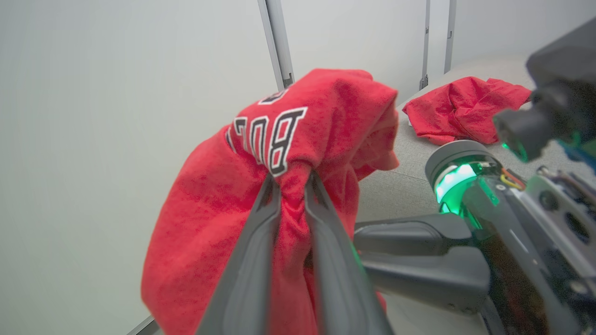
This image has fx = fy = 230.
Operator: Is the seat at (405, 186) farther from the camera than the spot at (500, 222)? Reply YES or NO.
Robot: YES
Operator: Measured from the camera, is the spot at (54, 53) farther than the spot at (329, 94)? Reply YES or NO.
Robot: YES
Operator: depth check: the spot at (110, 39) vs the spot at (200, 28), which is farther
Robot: spot at (200, 28)
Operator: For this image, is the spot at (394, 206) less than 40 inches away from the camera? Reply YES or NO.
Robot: YES
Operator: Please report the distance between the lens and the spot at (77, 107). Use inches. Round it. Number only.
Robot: 15
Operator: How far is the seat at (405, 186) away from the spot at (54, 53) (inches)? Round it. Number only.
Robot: 26
